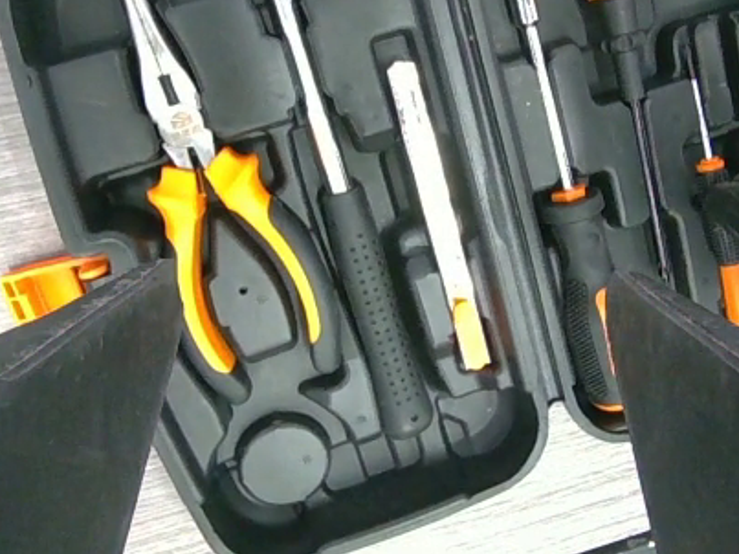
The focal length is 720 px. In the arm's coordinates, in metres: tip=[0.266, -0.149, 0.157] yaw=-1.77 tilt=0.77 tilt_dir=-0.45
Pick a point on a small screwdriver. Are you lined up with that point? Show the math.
Small screwdriver: at (714, 171)
Going straight down, the gripper lands at: (316, 196)
Offset right in the image ≈ 0.164 m
Offset up in the image ≈ 0.009 m
Image right, in the arm's axes = (cos(yaw), sin(yaw)) = (cos(-1.77), sin(-1.77)) = (-0.198, -0.980)
Image up, in the arm's axes = (-sin(yaw), cos(yaw)) = (0.980, -0.198)
Move = offset right * image right + offset up * image up = 0.164 * (-0.198, -0.980) + 0.009 * (0.980, -0.198) = (-0.024, -0.163) m
Target = tip + move = (0.266, -0.149) + (-0.024, -0.163) = (0.242, -0.312) m
Distance to move = sqrt((-0.024)^2 + (-0.163)^2) = 0.165 m
Lined up (within 0.02 m)? 0.165 >= 0.02, so no
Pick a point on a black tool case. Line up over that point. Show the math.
Black tool case: at (288, 477)
Going straight down, the gripper lands at: (316, 196)
Offset right in the image ≈ -0.011 m
Offset up in the image ≈ -0.110 m
Image right, in the arm's axes = (cos(yaw), sin(yaw)) = (cos(-1.77), sin(-1.77)) = (-0.198, -0.980)
Image up, in the arm's axes = (-sin(yaw), cos(yaw)) = (0.980, -0.198)
Move = offset right * image right + offset up * image up = -0.011 * (-0.198, -0.980) + (-0.110) * (0.980, -0.198) = (-0.106, 0.033) m
Target = tip + move = (0.266, -0.149) + (-0.106, 0.033) = (0.160, -0.116) m
Distance to move = sqrt((-0.106)^2 + 0.033^2) = 0.111 m
Lined up before moving (within 0.02 m)? 0.111 >= 0.02, so no
